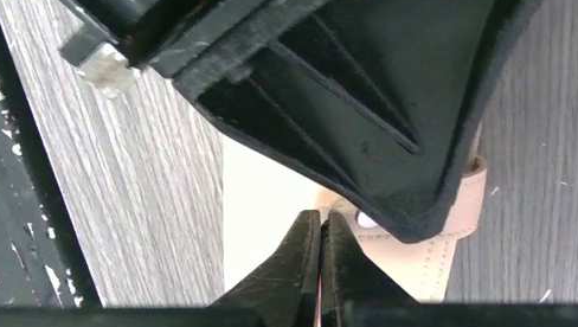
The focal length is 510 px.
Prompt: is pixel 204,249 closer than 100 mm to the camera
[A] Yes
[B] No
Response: [B]

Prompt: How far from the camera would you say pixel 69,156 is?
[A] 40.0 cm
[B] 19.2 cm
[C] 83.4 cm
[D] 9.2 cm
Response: [B]

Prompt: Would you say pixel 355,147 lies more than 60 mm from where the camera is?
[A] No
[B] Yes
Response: [B]

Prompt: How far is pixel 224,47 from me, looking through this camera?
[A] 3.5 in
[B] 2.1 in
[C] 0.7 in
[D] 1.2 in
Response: [A]

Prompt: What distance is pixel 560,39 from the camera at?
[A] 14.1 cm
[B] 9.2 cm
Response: [A]

